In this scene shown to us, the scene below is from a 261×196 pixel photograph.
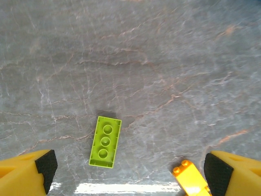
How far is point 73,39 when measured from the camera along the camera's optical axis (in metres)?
0.228

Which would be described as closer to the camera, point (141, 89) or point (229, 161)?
point (229, 161)

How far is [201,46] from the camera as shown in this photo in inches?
10.09

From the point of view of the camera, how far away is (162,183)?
0.230 metres

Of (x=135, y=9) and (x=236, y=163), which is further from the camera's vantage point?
(x=135, y=9)

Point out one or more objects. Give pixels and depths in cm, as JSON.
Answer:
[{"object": "orange brick", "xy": [190, 181], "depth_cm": 22.0}, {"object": "lime green brick", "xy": [105, 141], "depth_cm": 21.4}]

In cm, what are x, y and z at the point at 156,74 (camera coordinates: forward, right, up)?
(24.1, 4.2, 3.6)

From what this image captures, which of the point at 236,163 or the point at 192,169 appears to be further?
the point at 192,169

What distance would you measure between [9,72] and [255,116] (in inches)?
14.84

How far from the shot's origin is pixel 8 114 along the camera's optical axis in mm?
208

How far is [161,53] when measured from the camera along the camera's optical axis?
0.805 feet

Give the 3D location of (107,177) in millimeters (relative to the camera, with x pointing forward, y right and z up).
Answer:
(219, -29, -109)

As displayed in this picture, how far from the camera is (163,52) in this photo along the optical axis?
24.6 centimetres

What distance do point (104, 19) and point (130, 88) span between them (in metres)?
0.110

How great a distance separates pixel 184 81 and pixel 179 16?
105mm

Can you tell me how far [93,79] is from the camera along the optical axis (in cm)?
22.7

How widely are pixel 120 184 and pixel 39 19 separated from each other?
257 millimetres

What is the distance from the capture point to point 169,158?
234 mm
